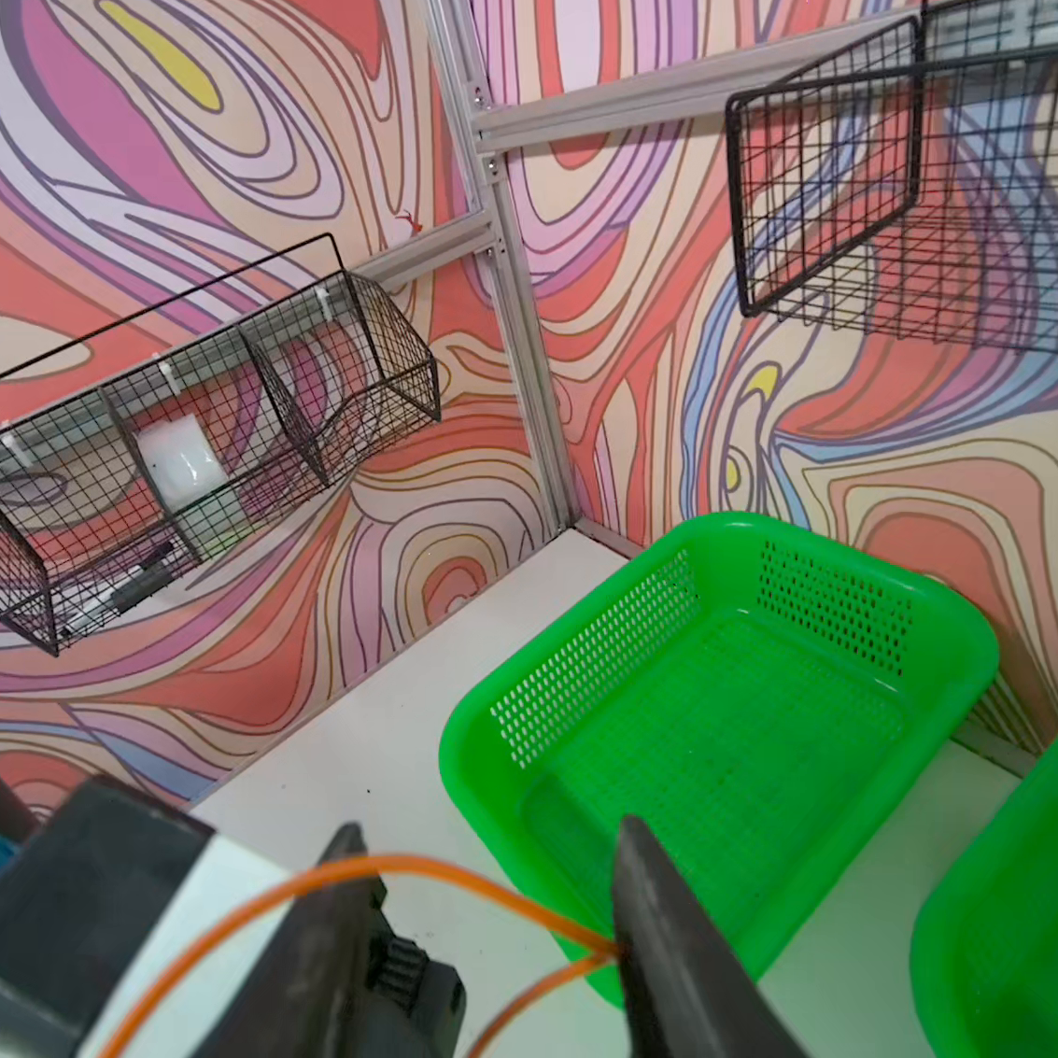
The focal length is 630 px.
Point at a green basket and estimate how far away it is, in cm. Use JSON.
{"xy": [750, 690], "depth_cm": 56.1}
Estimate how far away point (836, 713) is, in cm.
52.2
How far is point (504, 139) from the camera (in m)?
0.624
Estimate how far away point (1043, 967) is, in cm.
36.2
